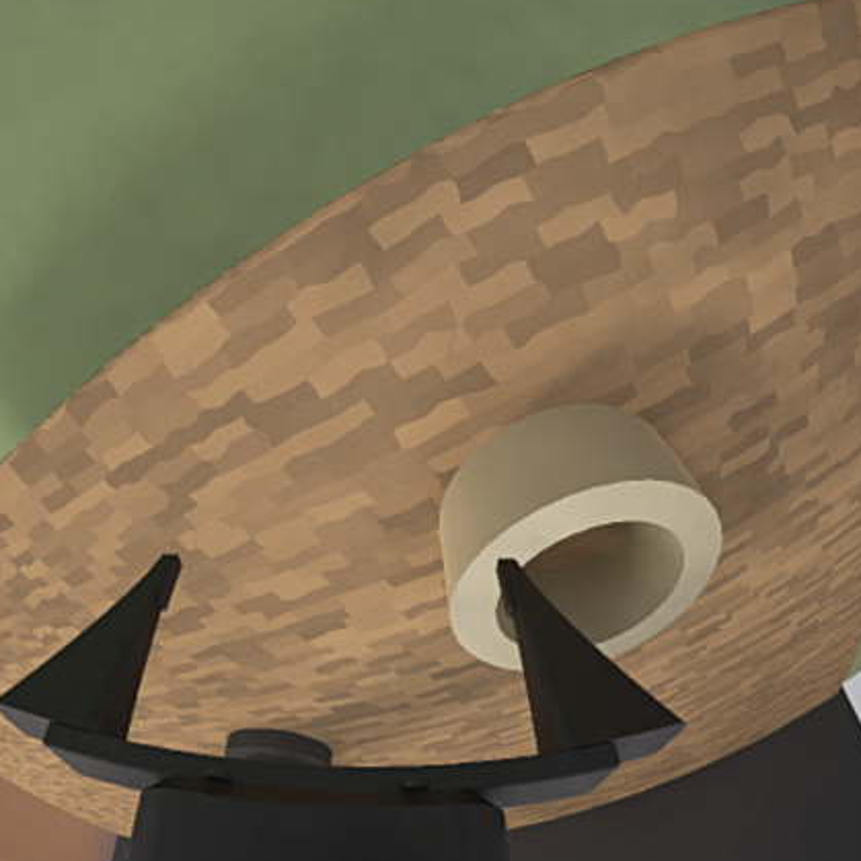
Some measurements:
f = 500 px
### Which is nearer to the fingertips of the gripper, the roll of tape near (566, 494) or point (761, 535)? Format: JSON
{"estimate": "roll of tape"}

